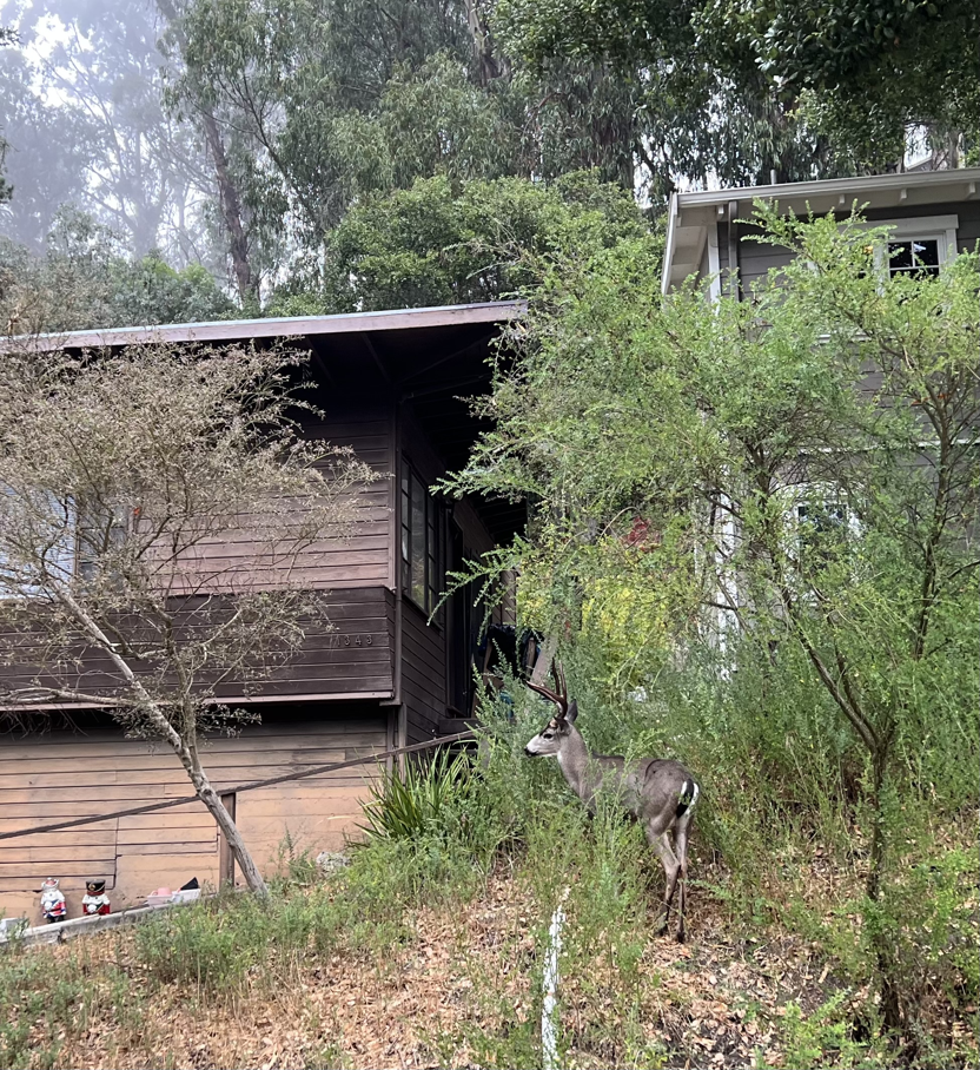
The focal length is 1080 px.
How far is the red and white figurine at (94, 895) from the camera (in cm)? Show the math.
Edges: (96, 879), (96, 915)
Physical size ≈ 37.0 cm
Apparent size = 915 - 879 = 36 px
Depth = focal length × physical size / apparent size = 1080 × 37.0 / 36 = 1110.0 cm
